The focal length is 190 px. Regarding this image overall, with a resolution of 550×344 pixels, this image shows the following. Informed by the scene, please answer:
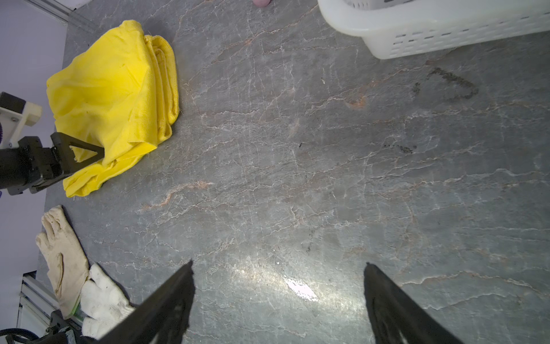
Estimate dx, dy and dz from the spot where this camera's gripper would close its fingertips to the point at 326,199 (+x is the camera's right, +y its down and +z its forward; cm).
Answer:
(5.7, -1.7, 12.2)

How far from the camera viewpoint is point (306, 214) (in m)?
0.225

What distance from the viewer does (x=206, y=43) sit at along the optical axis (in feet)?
1.019

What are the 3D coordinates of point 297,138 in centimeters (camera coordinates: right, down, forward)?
(2.7, -3.4, 23.7)

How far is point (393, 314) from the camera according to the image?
74mm

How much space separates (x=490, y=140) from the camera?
0.166m

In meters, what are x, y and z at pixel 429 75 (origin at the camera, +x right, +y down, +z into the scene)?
(0.150, -0.084, 0.187)

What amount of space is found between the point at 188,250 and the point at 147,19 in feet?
1.374

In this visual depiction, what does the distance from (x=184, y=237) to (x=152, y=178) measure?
0.389ft

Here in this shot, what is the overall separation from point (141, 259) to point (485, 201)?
46.6cm

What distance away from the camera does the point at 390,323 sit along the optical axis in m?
0.075

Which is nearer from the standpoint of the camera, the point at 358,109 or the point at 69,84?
the point at 358,109

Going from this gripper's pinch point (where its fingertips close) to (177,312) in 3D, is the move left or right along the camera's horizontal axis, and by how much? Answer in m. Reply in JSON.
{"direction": "left", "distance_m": 0.044}

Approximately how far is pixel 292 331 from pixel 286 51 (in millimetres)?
318

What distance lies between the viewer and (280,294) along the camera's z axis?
9.11 inches

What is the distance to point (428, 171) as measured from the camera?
0.598 feet

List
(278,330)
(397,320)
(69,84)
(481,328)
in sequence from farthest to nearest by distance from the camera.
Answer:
(69,84) → (278,330) → (481,328) → (397,320)

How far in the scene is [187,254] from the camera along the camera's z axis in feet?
0.968

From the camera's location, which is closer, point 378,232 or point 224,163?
point 378,232

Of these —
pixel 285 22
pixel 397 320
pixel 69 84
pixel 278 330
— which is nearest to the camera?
pixel 397 320

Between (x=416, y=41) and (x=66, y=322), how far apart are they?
749mm

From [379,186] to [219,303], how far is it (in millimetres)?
251

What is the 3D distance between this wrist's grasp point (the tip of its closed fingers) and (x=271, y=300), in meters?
0.172

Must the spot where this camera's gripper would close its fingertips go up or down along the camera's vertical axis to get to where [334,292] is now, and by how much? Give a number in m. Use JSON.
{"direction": "down", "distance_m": 0.074}

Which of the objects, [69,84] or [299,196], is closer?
[299,196]

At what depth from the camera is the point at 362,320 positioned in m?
0.195

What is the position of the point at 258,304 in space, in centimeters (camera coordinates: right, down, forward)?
(-2.2, 16.0, 24.2)
